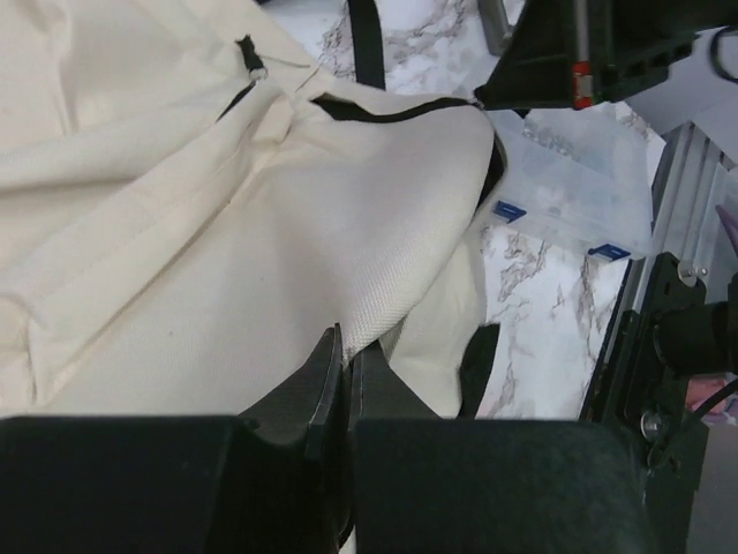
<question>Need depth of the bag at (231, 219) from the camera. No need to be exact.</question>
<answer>0.28 m</answer>
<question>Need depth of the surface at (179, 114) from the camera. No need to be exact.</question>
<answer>0.28 m</answer>
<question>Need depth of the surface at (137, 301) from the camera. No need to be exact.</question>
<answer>0.26 m</answer>
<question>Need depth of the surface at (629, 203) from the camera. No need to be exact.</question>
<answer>0.43 m</answer>
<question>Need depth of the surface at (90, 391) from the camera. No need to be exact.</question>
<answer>0.24 m</answer>
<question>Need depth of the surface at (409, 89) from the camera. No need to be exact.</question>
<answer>0.40 m</answer>
